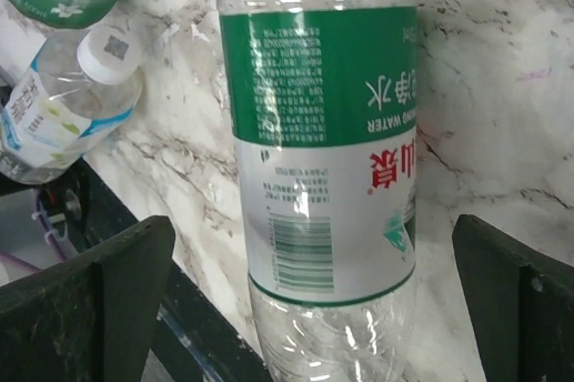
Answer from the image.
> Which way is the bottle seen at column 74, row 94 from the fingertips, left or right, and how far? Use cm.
Left: 13.9 cm
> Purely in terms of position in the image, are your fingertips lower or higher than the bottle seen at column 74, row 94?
Lower
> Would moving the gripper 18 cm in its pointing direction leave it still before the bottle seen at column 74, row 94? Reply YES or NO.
NO
